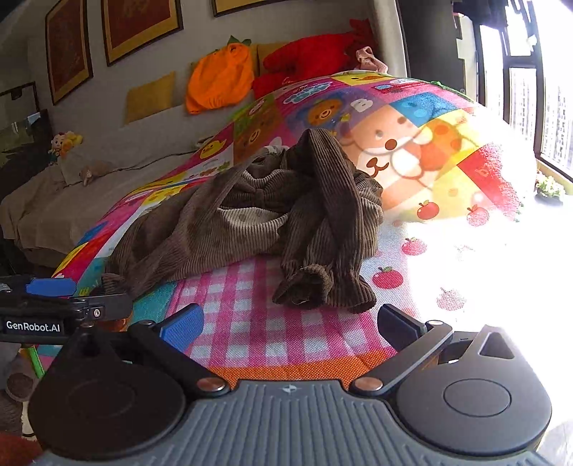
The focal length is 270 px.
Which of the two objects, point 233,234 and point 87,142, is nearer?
point 233,234

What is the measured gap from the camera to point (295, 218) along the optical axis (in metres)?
0.284

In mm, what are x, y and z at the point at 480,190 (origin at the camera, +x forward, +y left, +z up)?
(263, -231, 64)

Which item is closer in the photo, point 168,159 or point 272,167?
point 272,167

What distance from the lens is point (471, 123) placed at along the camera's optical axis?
12.06 inches

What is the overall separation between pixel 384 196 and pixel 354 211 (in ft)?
0.430

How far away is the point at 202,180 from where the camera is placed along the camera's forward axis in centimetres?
59.9

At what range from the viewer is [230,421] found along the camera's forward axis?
4.2 cm

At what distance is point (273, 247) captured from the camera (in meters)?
0.285

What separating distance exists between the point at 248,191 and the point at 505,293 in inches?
12.38

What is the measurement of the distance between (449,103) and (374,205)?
10.99 inches

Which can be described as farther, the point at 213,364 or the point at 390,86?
the point at 390,86

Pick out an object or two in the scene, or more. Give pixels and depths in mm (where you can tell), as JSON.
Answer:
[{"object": "bright window", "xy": [537, 90]}, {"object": "mat", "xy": [272, 333], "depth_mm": 208}]

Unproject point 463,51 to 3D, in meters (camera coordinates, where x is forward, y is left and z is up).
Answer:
(2.098, -2.091, 2.322)

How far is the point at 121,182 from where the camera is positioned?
1.041 m

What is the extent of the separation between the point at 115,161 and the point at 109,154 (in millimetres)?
90

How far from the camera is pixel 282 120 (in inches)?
23.79

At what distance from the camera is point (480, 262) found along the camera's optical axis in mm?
215
